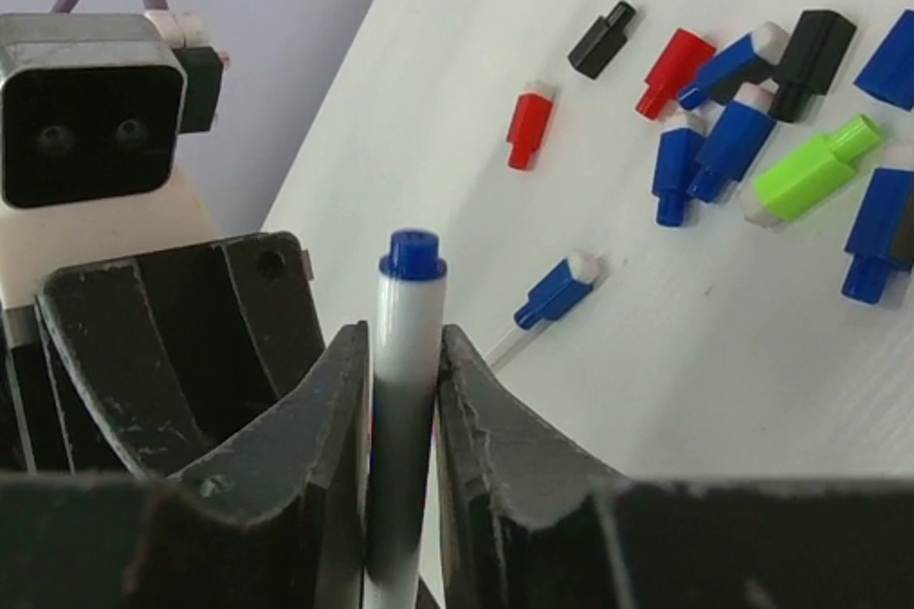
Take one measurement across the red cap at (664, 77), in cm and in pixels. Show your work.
Actual size ≈ 3.3 cm
Edge pixels: (636, 110), (699, 38)
Size in the image = √((699 - 636)² + (110 - 38)²) = 96 px
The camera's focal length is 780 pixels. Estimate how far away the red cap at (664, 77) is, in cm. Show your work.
Depth = focal length × actual size / size in the image = 780 × 3.3 / 96 = 26.8 cm
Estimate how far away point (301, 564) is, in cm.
5.5
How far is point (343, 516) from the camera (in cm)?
8.3
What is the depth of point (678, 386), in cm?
24.8
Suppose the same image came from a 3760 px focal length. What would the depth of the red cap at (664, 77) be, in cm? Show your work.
Depth = focal length × actual size / size in the image = 3760 × 3.3 / 96 = 129.2 cm
